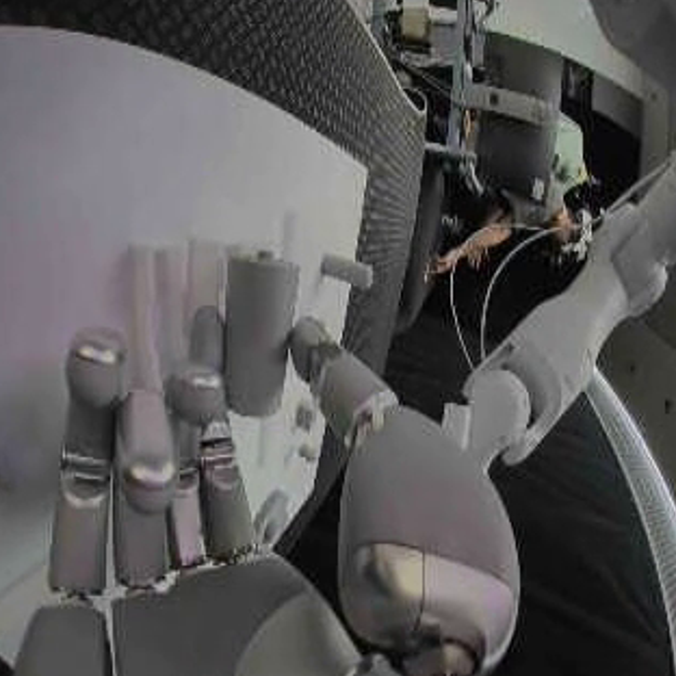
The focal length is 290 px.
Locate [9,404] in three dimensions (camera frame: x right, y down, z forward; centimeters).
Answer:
(-10.8, 1.4, 5.3)

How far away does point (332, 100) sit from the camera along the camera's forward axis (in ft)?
0.732

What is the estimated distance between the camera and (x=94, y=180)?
73 millimetres

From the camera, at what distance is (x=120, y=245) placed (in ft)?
0.290

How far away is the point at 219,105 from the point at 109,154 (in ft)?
0.200

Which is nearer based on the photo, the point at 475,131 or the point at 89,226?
the point at 89,226

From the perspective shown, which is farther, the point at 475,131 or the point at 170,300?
the point at 475,131

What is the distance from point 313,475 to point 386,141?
0.402m

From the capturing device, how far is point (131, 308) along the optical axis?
0.098m

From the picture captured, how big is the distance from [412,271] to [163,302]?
1404 millimetres

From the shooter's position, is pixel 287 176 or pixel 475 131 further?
pixel 475 131

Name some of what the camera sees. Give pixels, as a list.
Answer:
- upright grey peg [258,326]

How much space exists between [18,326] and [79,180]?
45 mm

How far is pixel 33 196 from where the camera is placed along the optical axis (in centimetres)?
5.3

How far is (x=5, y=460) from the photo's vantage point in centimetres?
5.1

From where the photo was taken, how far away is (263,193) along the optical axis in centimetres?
16.3

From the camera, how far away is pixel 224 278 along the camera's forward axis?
12.8 cm

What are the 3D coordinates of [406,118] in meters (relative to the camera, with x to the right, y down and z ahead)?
(0.124, -0.286, 0.440)
